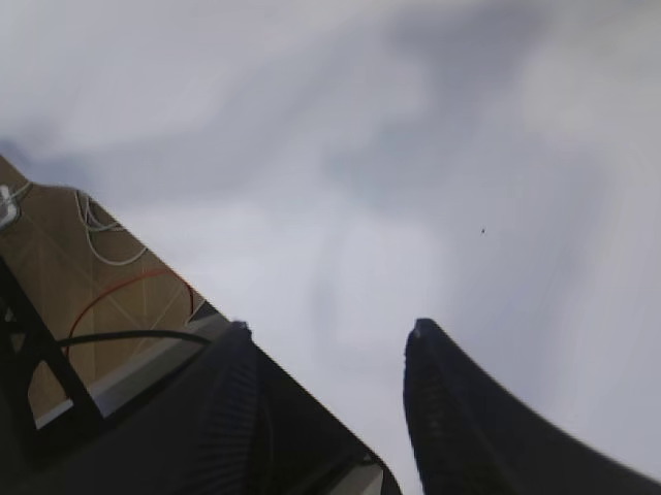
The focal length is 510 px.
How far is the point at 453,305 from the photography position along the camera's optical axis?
33.6cm

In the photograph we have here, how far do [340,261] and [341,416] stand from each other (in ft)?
0.344

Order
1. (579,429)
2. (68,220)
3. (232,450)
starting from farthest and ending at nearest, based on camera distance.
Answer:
(68,220)
(579,429)
(232,450)

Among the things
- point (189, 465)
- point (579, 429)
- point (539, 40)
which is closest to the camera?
point (189, 465)

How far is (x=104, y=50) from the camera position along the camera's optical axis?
440 mm

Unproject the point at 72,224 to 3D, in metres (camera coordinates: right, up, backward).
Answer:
(-0.703, 0.010, -1.385)

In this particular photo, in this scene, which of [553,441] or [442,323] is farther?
[442,323]

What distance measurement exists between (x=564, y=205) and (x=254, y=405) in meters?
0.275

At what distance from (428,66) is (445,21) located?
0.035 meters

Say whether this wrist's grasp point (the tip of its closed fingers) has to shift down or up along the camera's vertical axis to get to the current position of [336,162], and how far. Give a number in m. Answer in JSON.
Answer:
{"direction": "up", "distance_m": 0.074}

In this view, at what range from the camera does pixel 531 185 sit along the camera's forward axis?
0.334 metres

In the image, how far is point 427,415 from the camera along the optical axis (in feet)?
0.325

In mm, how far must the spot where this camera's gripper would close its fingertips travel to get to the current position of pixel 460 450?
48

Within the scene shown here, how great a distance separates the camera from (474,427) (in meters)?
0.075

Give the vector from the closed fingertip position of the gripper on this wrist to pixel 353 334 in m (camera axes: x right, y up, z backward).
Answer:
(0.016, -0.048, -0.229)

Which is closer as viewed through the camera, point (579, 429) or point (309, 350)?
point (579, 429)

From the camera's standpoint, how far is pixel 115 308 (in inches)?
51.68

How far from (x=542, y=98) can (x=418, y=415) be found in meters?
0.292

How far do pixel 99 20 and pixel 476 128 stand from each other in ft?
1.104

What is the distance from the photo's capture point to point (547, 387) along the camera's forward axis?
315 mm

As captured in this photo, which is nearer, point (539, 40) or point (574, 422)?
point (574, 422)

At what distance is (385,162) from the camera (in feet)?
1.184

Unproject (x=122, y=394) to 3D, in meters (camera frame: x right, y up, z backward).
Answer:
(-0.240, -0.191, -0.585)

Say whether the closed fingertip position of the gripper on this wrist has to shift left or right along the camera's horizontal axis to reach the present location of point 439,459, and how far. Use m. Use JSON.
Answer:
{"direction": "right", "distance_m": 0.020}

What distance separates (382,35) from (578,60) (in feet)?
0.441

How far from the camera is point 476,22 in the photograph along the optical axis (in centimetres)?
35.7

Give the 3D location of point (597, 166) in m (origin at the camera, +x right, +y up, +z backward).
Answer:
(0.169, 0.039, -0.325)
